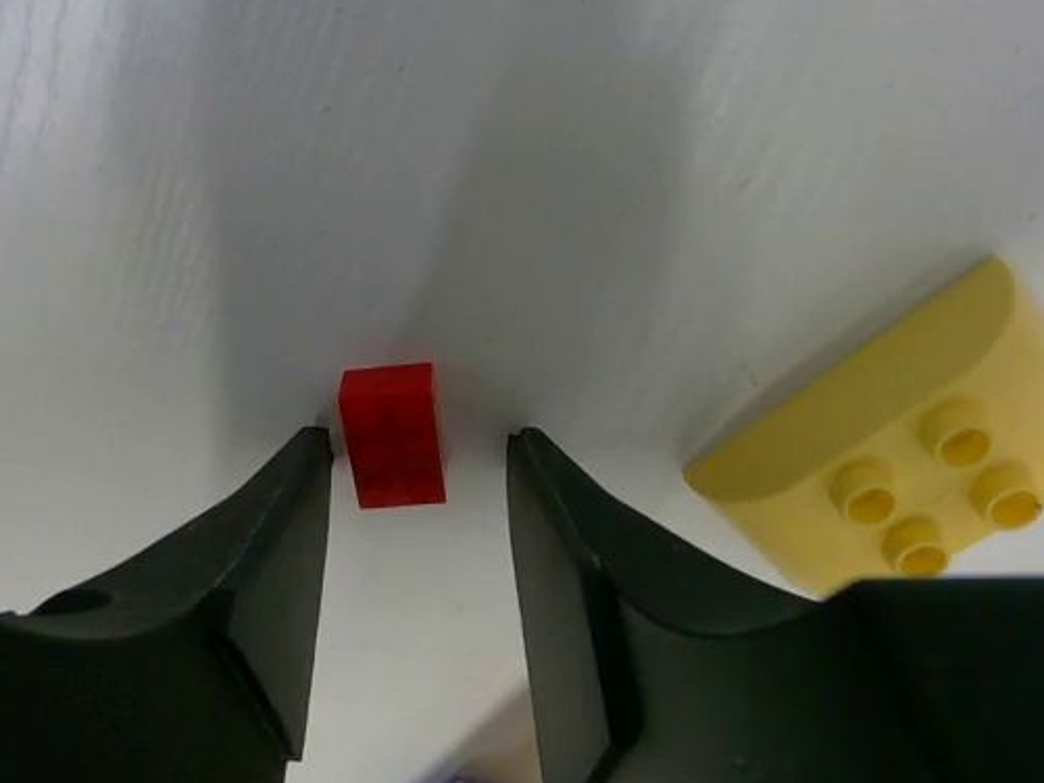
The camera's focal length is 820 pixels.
(1) Which way should the gripper drift, left or right, to steer clear of the yellow bricks?
Solution: Left.
(2) On the horizontal interval spanning the centers of the yellow bricks and the red brick @ column 392, row 434, which end, left or right, is the yellow bricks at?
Solution: Right.
